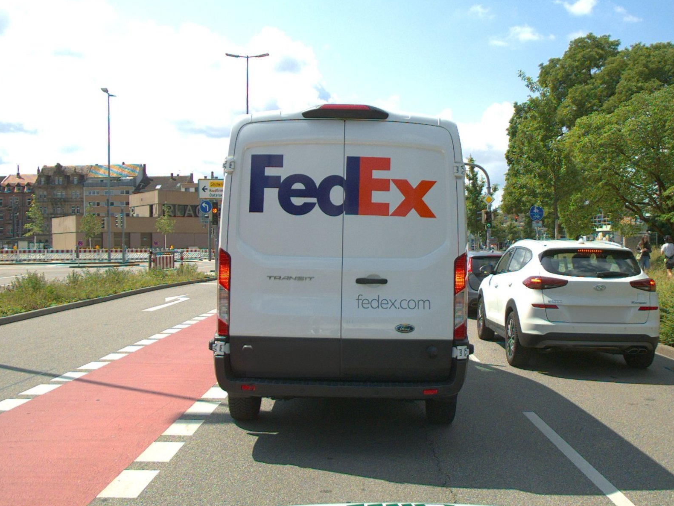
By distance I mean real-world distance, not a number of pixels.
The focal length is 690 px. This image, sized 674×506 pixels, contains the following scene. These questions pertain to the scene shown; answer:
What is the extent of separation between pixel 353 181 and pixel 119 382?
427cm

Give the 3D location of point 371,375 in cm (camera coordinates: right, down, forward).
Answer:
(25, 86, 508)

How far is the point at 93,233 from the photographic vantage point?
69892 millimetres

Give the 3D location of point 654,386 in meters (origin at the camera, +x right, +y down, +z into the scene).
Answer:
(3.61, 1.45, 7.72)

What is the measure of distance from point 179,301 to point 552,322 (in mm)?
11883

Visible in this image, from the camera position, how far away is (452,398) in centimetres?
508

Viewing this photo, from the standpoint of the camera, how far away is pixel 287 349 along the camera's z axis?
17.1 feet

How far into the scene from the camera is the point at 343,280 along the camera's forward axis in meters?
5.17

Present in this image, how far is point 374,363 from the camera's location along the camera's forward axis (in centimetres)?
508

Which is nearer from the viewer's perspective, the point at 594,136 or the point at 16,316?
the point at 16,316

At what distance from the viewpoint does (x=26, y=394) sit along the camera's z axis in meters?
7.23

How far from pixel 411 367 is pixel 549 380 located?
3.74 meters

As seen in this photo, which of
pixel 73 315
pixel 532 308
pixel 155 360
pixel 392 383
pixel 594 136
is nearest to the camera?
pixel 392 383

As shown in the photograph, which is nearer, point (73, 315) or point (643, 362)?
point (643, 362)

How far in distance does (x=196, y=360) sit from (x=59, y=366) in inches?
65.7

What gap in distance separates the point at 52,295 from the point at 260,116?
12637 millimetres

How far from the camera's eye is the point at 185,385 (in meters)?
7.69

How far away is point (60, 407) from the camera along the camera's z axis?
256 inches

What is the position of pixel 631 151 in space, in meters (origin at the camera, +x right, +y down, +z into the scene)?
(13.01, -4.25, 29.89)

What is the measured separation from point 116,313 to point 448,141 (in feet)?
38.3

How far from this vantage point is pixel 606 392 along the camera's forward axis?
7468mm

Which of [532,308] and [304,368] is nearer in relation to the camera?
[304,368]

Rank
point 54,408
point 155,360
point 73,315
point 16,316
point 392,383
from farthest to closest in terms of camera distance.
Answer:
point 73,315 → point 16,316 → point 155,360 → point 54,408 → point 392,383
